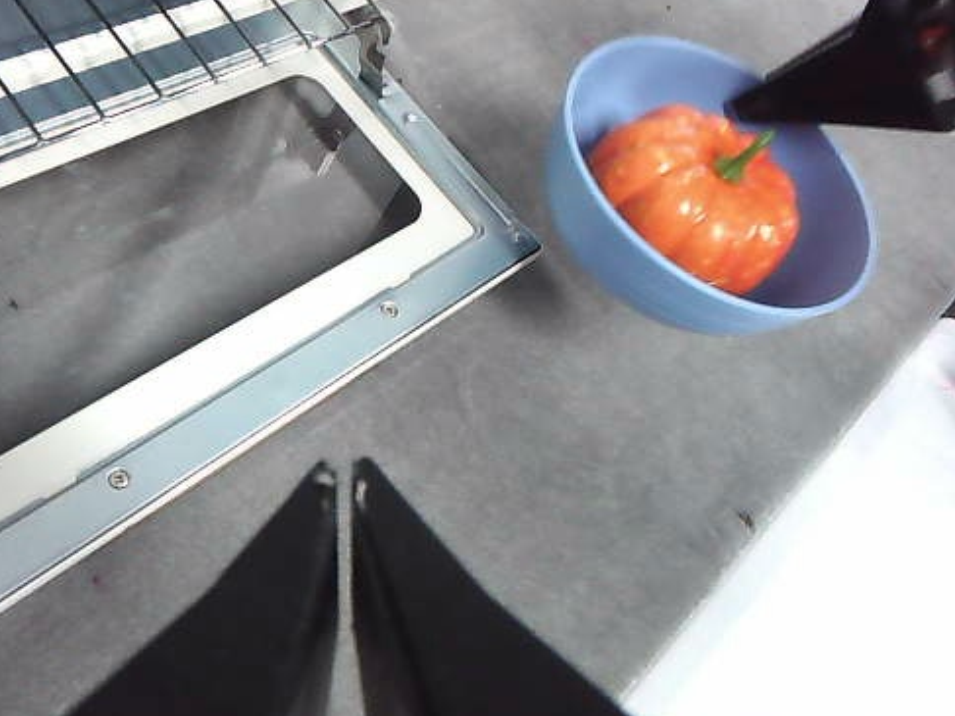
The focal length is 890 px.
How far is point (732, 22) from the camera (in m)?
0.607
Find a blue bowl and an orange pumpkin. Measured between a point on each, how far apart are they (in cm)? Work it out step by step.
Blue bowl: at (832, 263), depth ≈ 36.4 cm
Orange pumpkin: at (695, 195), depth ≈ 35.8 cm
Offset in the image plane ≈ 6.4 cm
Depth offset = 36.4 - 35.8 = 0.6 cm
Straight-line distance = sqrt(offset in the image plane^2 + depth offset^2) = sqrt(6.4^2 + 0.6^2) = 6.4 cm
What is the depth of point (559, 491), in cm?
37.4
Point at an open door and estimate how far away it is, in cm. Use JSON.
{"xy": [197, 371], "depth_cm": 30.9}
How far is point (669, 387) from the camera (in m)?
0.423
